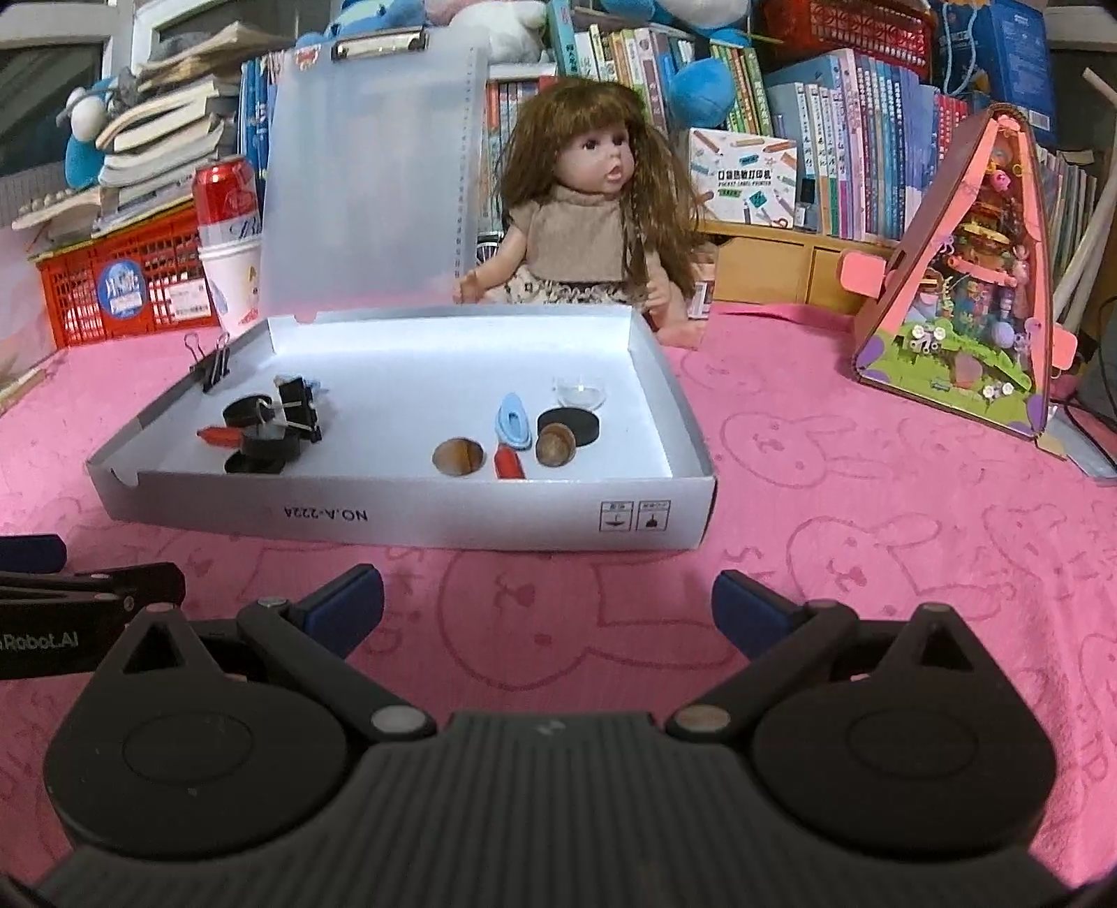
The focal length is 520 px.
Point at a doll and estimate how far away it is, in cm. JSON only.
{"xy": [599, 200], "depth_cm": 38.9}
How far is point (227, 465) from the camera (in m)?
0.234
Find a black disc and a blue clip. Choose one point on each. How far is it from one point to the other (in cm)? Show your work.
Black disc: pixel (579, 420), depth: about 27.4 cm
Blue clip: pixel (514, 430), depth: about 26.3 cm
Gap in the image plane: about 3.4 cm
Depth gap = 27.4 - 26.3 = 1.1 cm
Straight-line distance = sqrt(gap in the image plane^2 + depth gap^2) = sqrt(3.4^2 + 1.1^2) = 3.6 cm
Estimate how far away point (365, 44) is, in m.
0.369
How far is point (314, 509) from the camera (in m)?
0.188
